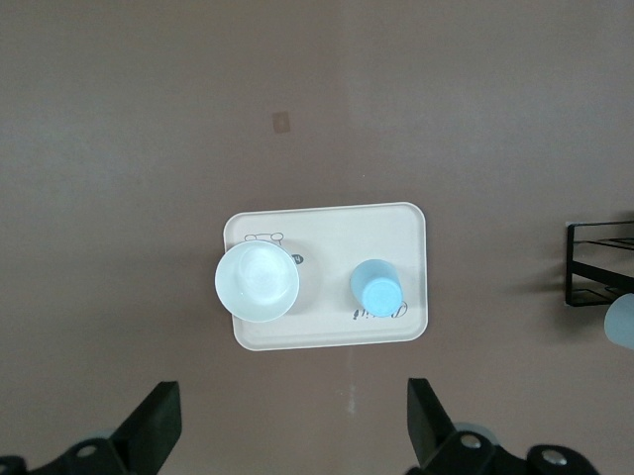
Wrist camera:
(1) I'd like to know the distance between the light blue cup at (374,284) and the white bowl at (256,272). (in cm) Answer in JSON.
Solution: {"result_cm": 18.3}
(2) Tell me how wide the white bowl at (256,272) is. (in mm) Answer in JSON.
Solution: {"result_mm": 117}
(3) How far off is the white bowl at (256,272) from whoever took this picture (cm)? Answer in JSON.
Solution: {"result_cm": 57.8}
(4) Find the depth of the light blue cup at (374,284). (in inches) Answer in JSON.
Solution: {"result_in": 20.1}
